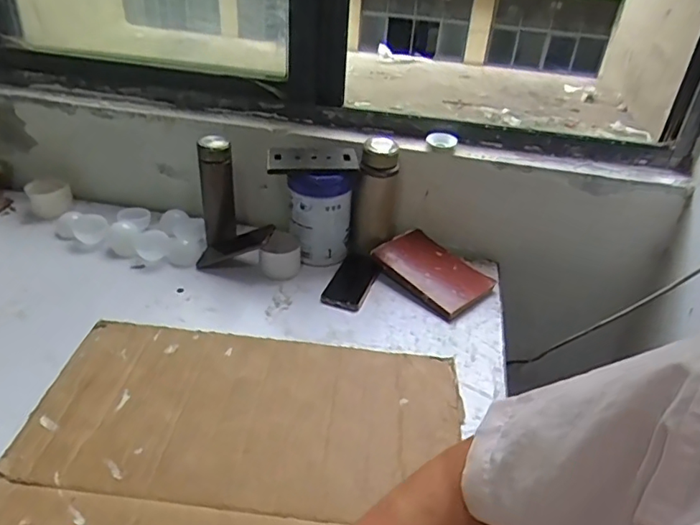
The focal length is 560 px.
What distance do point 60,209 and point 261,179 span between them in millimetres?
442

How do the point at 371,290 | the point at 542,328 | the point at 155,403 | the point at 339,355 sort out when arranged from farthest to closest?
the point at 542,328 > the point at 371,290 > the point at 339,355 > the point at 155,403

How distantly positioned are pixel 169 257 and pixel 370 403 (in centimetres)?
51.2

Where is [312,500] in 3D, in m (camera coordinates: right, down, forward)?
(-0.047, 0.300, 0.704)

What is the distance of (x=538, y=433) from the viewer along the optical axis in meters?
0.362

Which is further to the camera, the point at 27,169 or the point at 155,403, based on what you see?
the point at 27,169

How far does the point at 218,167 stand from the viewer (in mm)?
1050

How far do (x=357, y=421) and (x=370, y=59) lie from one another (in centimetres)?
107.4

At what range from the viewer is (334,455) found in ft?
2.459

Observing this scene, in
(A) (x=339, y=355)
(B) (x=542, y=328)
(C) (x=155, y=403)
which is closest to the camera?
(C) (x=155, y=403)

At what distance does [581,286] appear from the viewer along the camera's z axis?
3.798ft

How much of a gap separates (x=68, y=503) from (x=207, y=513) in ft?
0.547

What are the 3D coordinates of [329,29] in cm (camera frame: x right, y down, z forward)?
(-4.1, -45.6, 109.4)

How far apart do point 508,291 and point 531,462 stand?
887 millimetres

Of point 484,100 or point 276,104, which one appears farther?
point 484,100

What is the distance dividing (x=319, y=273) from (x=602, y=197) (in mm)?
565

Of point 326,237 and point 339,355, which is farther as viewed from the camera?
point 326,237

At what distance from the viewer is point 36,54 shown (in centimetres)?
119.3

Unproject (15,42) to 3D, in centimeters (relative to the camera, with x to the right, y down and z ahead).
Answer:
(-71.3, -47.0, 119.0)

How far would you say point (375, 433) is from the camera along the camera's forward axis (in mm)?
786

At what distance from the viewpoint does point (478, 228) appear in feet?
3.757

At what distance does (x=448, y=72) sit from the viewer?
1528mm

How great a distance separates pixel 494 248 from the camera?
1166 millimetres
